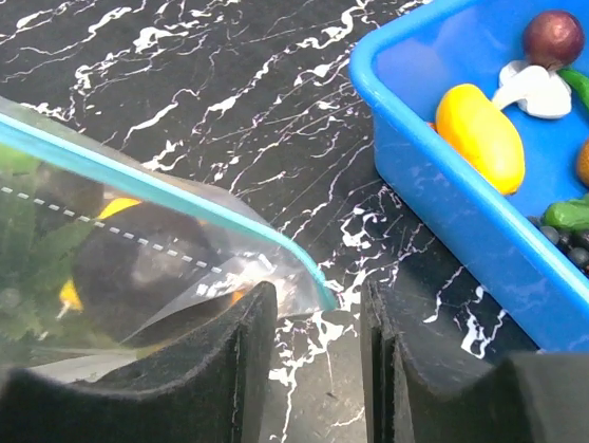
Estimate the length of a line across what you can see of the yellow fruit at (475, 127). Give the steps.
Actual size ≈ 10.4 cm
Endpoints: (443, 96), (524, 175)
Apparent size = √((524 - 443)² + (175 - 96)²) = 113 px
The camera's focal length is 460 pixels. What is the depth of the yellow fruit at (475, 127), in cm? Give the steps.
Distance = focal length × actual size / apparent size = 460 × 10.4 / 113 = 42.3 cm
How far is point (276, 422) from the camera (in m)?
0.331
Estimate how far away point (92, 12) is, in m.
0.495
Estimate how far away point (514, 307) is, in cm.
36.1
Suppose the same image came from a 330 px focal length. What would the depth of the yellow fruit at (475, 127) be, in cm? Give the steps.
Distance = focal length × actual size / apparent size = 330 × 10.4 / 113 = 30.4 cm
